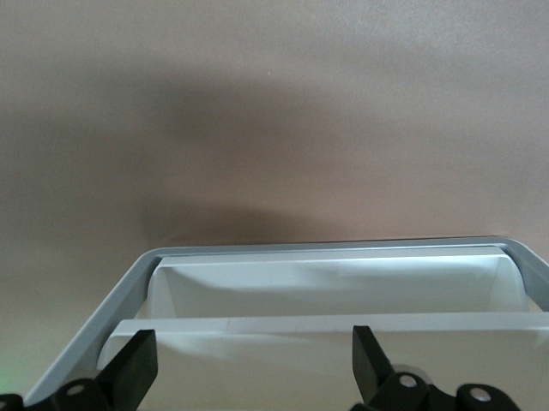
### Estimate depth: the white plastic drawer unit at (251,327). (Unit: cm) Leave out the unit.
18.2

